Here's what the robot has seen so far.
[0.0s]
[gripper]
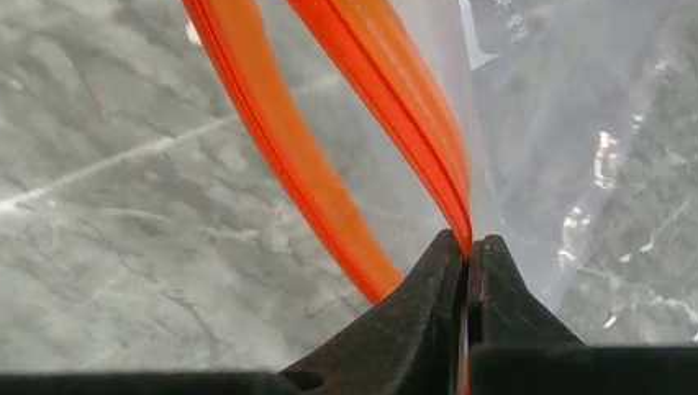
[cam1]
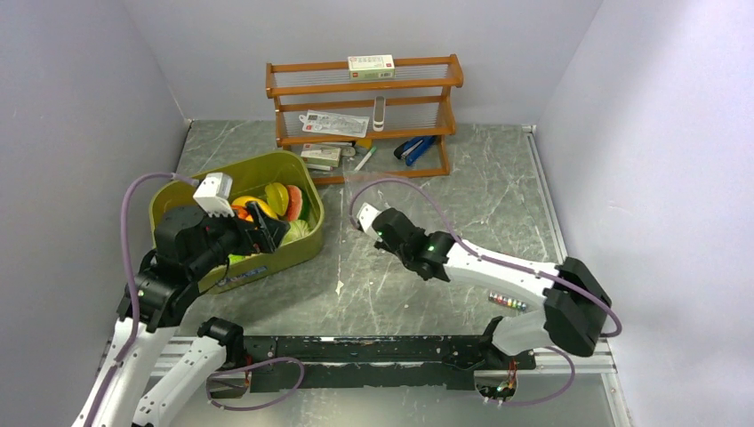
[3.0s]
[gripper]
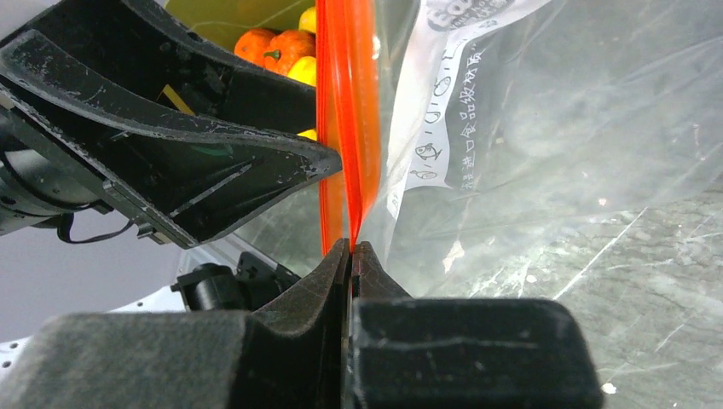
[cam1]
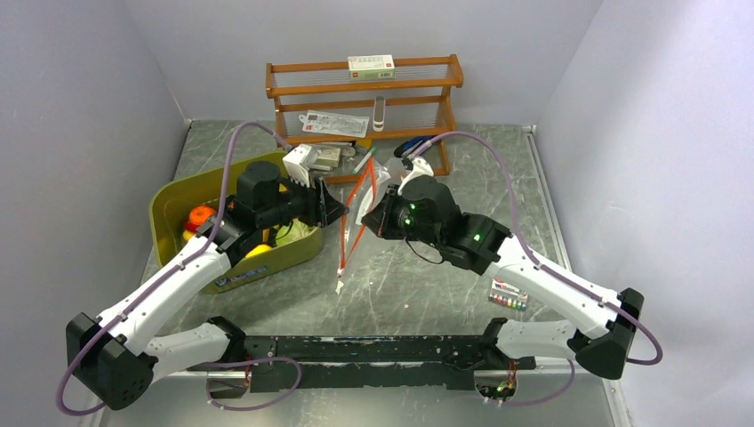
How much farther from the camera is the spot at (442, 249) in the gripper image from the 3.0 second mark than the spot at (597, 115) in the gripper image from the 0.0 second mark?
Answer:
12.2 cm
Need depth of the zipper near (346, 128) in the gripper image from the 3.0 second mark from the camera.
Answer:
roughly 15.4 cm
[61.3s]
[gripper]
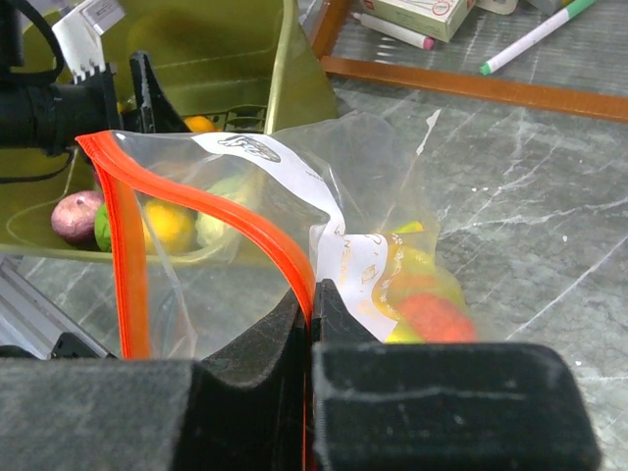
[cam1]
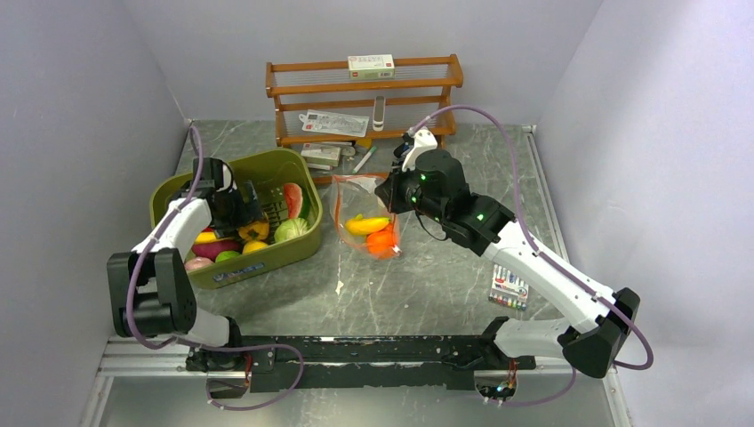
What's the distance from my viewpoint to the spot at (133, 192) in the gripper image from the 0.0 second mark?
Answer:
roughly 22.6 cm
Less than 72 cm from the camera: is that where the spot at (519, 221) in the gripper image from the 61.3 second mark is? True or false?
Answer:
true
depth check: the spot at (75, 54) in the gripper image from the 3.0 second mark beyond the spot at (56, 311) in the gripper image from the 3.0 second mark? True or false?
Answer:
false
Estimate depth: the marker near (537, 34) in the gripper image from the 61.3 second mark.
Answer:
roughly 39.9 cm
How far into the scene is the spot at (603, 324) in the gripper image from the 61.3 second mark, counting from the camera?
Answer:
roughly 34.8 cm
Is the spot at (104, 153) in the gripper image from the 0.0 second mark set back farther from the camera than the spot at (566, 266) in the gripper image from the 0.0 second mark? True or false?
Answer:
false
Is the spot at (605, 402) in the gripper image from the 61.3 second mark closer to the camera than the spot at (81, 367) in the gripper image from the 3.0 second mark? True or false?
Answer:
false
